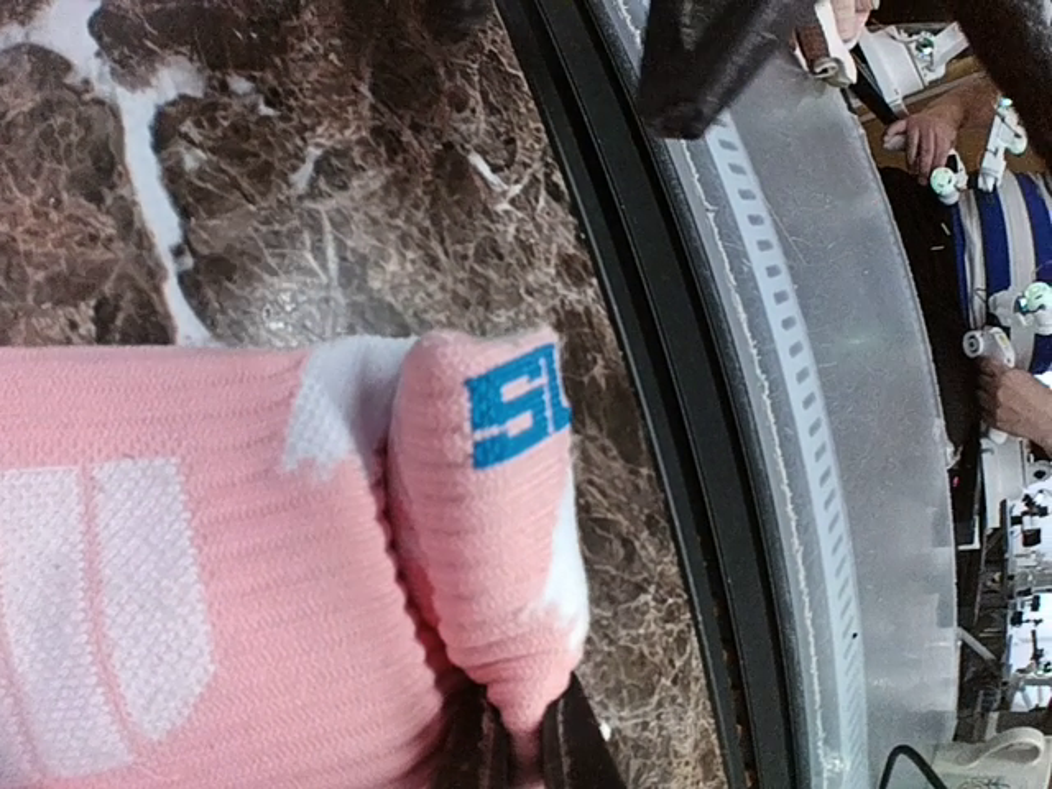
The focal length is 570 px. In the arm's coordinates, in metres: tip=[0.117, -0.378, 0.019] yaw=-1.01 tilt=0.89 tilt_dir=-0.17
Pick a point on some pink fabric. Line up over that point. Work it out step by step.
Pink fabric: at (214, 620)
Spot straight below the gripper: (496, 684)
Offset right in the image ≈ -0.054 m
Offset up in the image ≈ 0.020 m
Image right, in the arm's axes = (cos(yaw), sin(yaw)) = (cos(-1.01), sin(-1.01)) = (0.532, -0.847)
Image up, in the arm's axes = (-sin(yaw), cos(yaw)) = (0.847, 0.532)
Move = offset right × image right + offset up × image up = -0.054 × (0.532, -0.847) + 0.020 × (0.847, 0.532) = (-0.012, 0.056) m
Target = tip + move = (0.117, -0.378) + (-0.012, 0.056) = (0.105, -0.322) m
Distance to move = √((-0.012)² + 0.056²) = 0.057 m
Lined up to begin with (within 0.02 m)? 0.057 ≥ 0.02, so no
